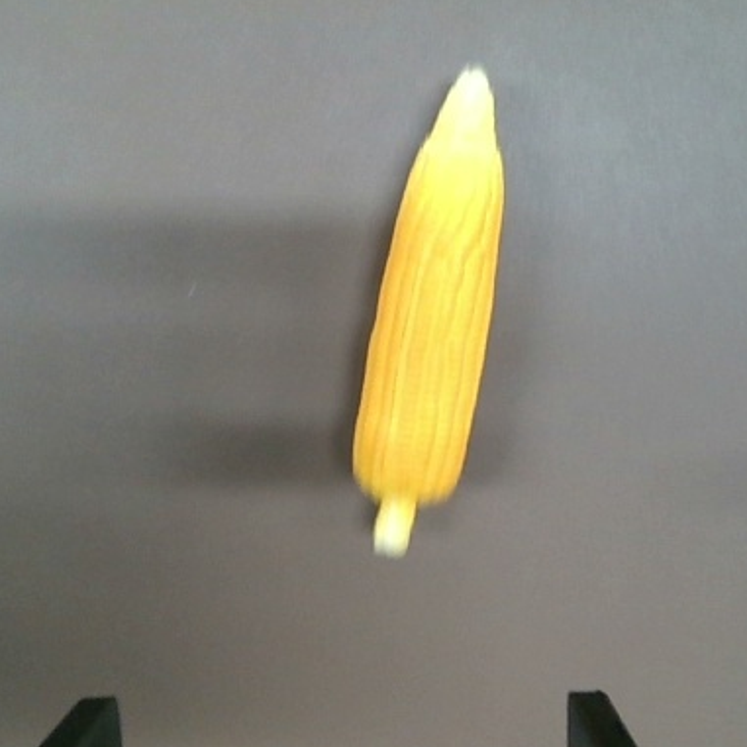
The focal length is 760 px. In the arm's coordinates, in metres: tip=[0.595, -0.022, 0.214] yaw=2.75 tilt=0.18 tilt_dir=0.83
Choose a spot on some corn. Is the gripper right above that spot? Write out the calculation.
Corn: at (428, 336)
Where the gripper would land: (392, 450)
Gap right in the picture ≈ 0.016 m
Gap up in the picture ≈ 0.050 m
Picture right, in the arm's axes = (cos(yaw), sin(yaw)) = (cos(2.75), sin(2.75)) = (-0.924, 0.382)
Picture up, in the arm's axes = (-sin(yaw), cos(yaw)) = (-0.382, -0.924)
Move = gap right × picture right + gap up × picture up = 0.016 × (-0.924, 0.382) + 0.050 × (-0.382, -0.924) = (-0.034, -0.040) m
Target = tip + move = (0.595, -0.022) + (-0.034, -0.040) = (0.561, -0.062) m
Distance to move = √((-0.034)² + (-0.040)²) = 0.052 m
Lined up (within 0.02 m)? 0.052 ≥ 0.02, so no
